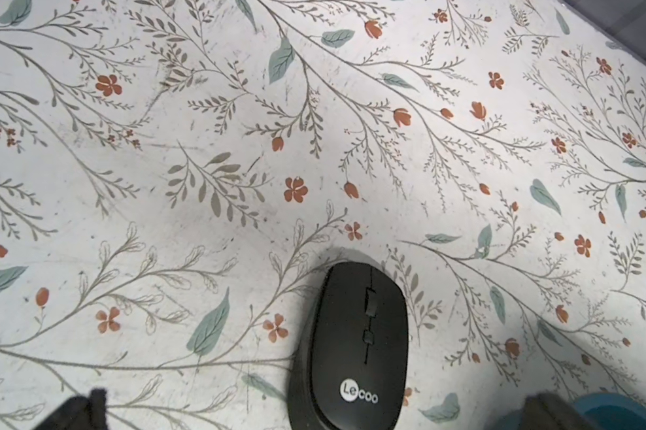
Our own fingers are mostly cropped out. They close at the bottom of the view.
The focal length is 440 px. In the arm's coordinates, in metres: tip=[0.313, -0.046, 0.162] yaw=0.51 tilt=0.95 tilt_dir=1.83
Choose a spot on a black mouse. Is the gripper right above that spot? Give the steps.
Black mouse: at (348, 378)
Spot straight below the gripper: (211, 401)
Offset right in the image ≈ 0.064 m
Offset up in the image ≈ 0.009 m
Image right, in the arm's axes = (cos(yaw), sin(yaw)) = (cos(0.51), sin(0.51)) = (0.873, 0.488)
Image up, in the arm's axes = (-sin(yaw), cos(yaw)) = (-0.488, 0.873)
Move = offset right × image right + offset up × image up = 0.064 × (0.873, 0.488) + 0.009 × (-0.488, 0.873) = (0.051, 0.039) m
Goal = tip + move = (0.313, -0.046) + (0.051, 0.039) = (0.364, -0.007) m
Length of the move = √(0.051² + 0.039²) = 0.064 m
Lined up (within 0.02 m)? 0.064 ≥ 0.02, so no
